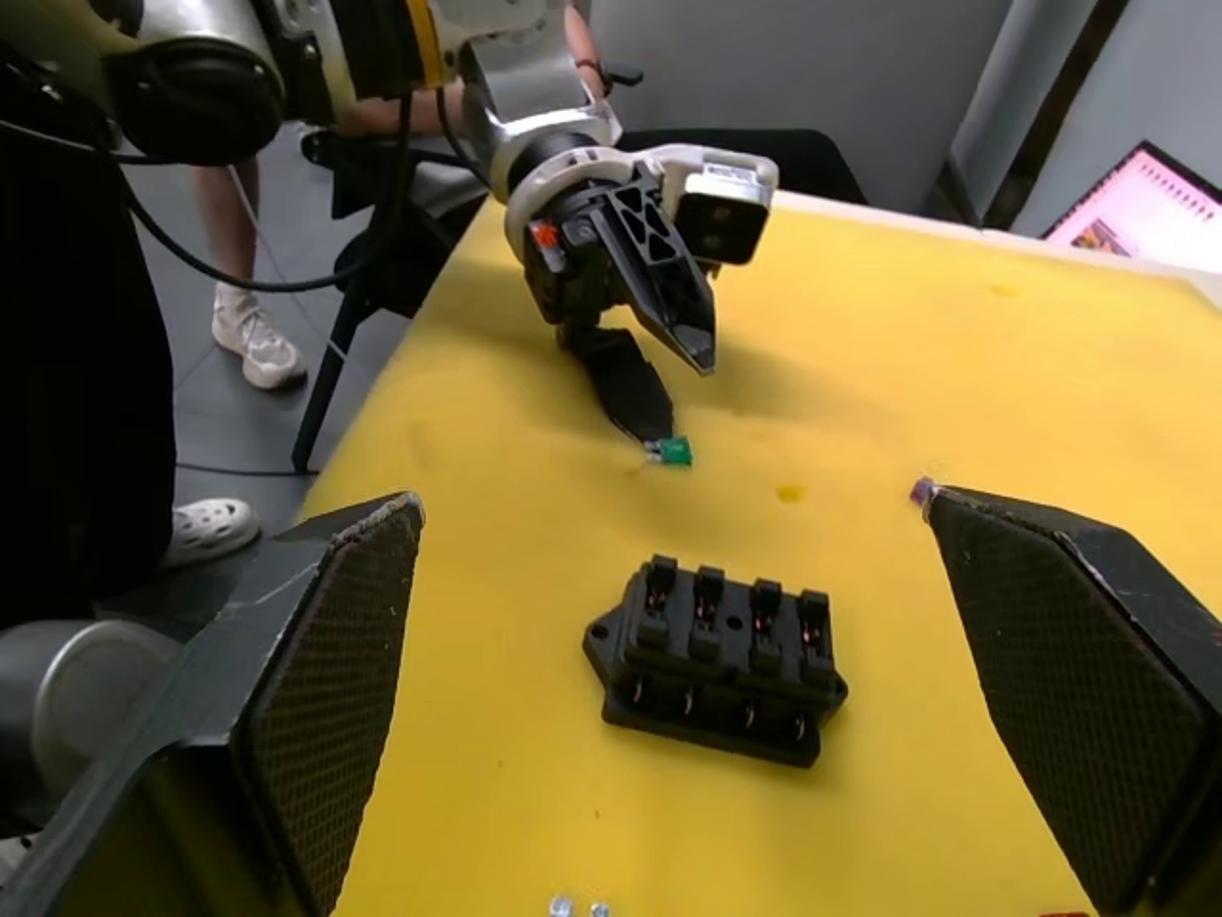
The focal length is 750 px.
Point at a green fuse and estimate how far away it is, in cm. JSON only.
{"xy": [673, 449], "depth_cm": 32.1}
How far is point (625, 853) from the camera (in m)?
0.193
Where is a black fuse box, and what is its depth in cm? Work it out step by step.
Position in the image: (711, 660)
Opposite edges: (586, 629), (847, 688)
Size in pixels = √((847 - 586)² + (688 - 629)²) = 268 px
Real size ≈ 8.1 cm
Distance from the camera = focal length × real size / size in pixels = 750 × 8.1 / 268 = 22.7 cm
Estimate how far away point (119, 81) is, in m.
0.285
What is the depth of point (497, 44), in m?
0.340
